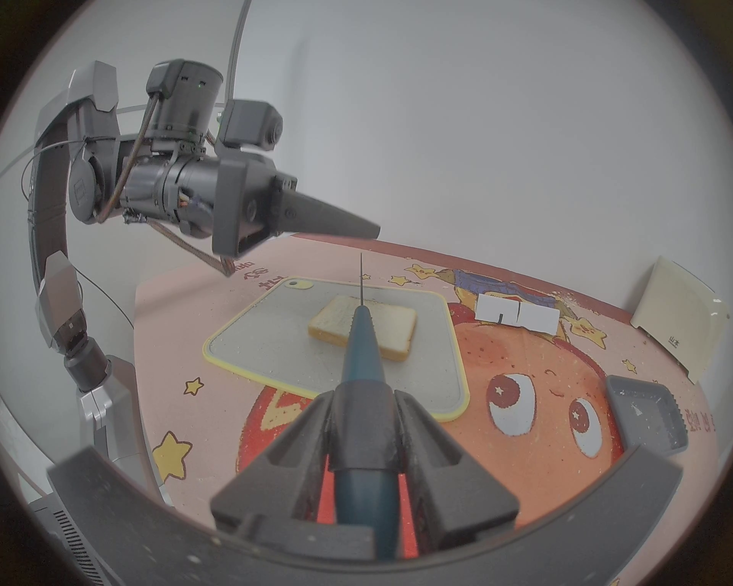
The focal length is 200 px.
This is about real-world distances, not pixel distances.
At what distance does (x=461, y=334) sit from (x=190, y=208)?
273 mm

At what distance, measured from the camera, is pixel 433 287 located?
1.043 ft

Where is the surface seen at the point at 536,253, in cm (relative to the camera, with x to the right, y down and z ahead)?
(39.0, -9.2, 36.3)

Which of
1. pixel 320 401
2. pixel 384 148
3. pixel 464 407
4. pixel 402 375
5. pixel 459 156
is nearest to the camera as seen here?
pixel 320 401

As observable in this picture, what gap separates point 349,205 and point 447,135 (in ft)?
1.15

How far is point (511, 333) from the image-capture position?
210mm

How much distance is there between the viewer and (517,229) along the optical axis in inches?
14.63

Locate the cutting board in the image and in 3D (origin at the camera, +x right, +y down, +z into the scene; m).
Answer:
(260,343), at (-0.107, 0.052, 0.185)

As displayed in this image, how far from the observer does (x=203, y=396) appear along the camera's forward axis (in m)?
0.12

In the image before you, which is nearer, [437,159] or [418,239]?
[437,159]

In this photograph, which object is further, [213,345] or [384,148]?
[384,148]

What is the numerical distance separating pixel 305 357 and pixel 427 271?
0.29 meters

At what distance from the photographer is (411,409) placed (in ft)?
0.23

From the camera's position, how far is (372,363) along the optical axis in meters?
0.09

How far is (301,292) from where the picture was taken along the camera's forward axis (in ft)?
0.94

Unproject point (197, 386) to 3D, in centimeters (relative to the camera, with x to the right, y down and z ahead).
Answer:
(-14.7, 8.2, 13.2)

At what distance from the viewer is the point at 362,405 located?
0.217ft

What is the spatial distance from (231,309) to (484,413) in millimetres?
308
